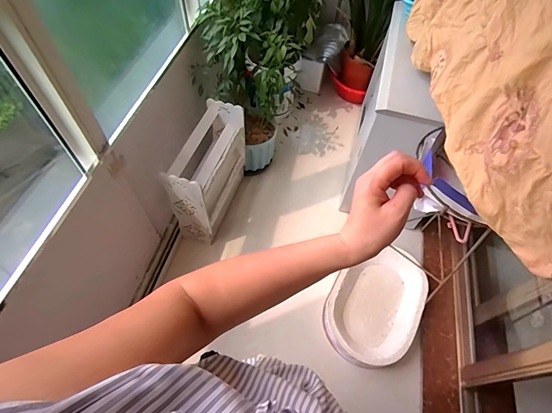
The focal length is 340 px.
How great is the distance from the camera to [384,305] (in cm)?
150.4

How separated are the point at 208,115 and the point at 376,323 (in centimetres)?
114.3

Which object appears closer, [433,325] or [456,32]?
[456,32]

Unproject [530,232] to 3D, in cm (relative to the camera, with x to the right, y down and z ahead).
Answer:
(49.3, 5.0, 65.6)

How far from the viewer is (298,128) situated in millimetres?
2110

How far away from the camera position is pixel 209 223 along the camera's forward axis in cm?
147.5

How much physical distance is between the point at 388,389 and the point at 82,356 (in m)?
1.35

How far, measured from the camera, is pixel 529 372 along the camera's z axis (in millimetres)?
1028

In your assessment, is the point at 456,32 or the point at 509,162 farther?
the point at 456,32

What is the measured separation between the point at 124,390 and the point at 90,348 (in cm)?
8.7

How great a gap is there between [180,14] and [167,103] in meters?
0.37

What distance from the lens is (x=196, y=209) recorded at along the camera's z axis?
1.38 metres

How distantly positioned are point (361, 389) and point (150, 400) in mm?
1320

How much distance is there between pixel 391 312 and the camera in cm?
148.4

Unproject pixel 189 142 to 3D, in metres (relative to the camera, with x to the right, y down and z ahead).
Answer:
(-0.347, -0.256, 1.360)

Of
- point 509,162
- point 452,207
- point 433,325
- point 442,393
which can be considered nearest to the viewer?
point 509,162

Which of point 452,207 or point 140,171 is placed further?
point 140,171

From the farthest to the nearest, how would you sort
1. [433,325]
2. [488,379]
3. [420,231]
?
1. [420,231]
2. [433,325]
3. [488,379]

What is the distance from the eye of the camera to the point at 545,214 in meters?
0.61

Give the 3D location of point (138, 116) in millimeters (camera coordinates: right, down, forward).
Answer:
(-458, -299, 1129)

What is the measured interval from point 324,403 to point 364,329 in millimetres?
1090

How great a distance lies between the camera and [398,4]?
1.50 meters

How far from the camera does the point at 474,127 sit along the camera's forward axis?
28.21 inches
